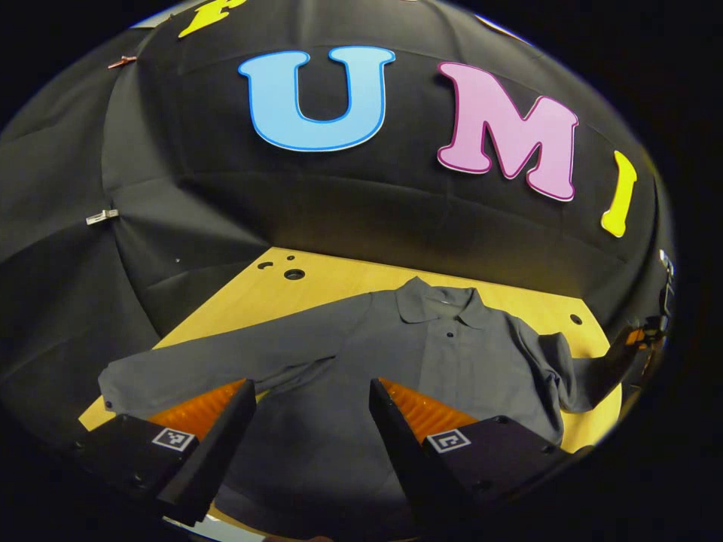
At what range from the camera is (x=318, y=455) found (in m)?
0.210

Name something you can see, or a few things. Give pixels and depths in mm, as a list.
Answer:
- wooden table (338, 282): 585 mm
- dark grey collared shirt (435, 354): 387 mm

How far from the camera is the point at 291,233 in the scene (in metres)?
0.649

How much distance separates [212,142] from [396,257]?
603mm

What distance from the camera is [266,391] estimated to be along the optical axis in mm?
287

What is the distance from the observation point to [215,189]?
55.3cm

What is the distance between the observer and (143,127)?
1.165 feet

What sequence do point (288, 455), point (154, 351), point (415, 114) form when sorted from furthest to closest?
point (415, 114) → point (154, 351) → point (288, 455)

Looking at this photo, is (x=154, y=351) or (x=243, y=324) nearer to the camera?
(x=154, y=351)

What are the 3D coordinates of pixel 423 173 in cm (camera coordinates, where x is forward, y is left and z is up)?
(46.0, -13.9, 22.9)

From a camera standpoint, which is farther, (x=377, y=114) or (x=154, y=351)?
(x=377, y=114)

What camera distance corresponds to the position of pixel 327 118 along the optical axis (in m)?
0.402

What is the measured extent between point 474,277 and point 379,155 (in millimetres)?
436

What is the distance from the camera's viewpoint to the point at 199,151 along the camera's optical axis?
46.6 centimetres

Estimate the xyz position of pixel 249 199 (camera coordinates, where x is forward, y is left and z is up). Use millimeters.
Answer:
(571, 292, 224)

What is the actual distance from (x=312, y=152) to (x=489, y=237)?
462mm

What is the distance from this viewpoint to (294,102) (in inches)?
14.95

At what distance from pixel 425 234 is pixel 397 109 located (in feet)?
1.093
